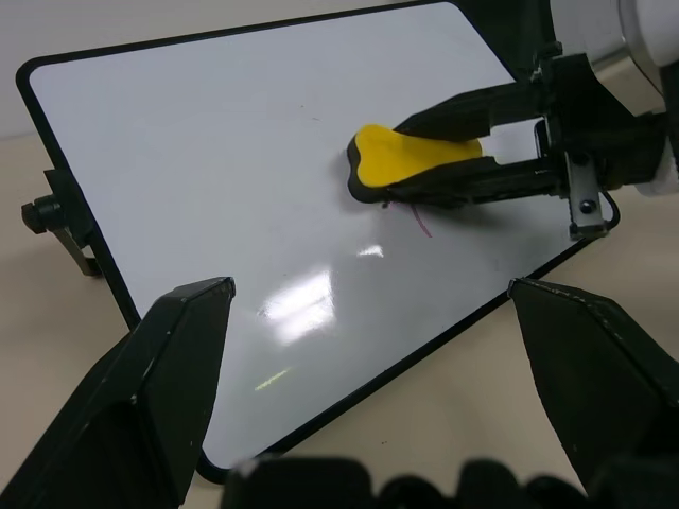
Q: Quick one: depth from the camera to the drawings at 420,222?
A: 21 cm
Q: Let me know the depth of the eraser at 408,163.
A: 21 cm
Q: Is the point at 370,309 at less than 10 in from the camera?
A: yes
